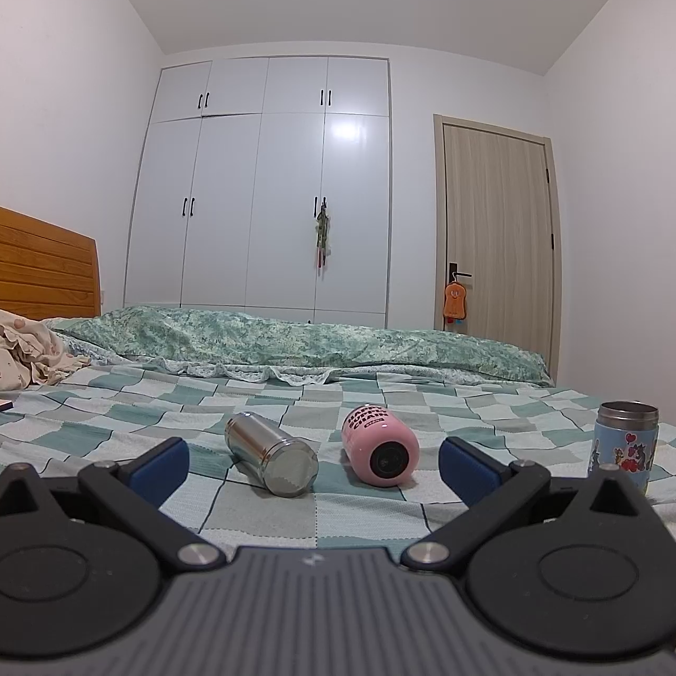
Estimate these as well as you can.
Input: If the camera image were flipped horizontally, on which side of the steel cup near (271, 454) would the blue cartoon cup near (624, 444) appear, left or right?
Output: left
Input: If the blue cartoon cup near (624, 444) were shoved sideways into the steel cup near (271, 454), which side of the blue cartoon cup near (624, 444) would take the hit, right or left, as the camera sees it?
Output: left
